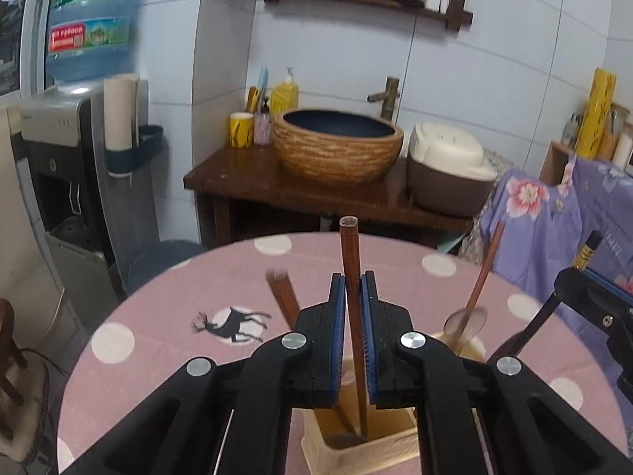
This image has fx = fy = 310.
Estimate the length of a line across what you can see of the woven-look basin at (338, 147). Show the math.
Physical span: about 34.9 cm
Edges: (271, 138), (397, 156)
Apparent span = sqrt((397 - 271)^2 + (156 - 138)^2) = 127 px
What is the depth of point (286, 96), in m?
1.031
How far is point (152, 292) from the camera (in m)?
0.385
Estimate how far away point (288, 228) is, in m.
0.965
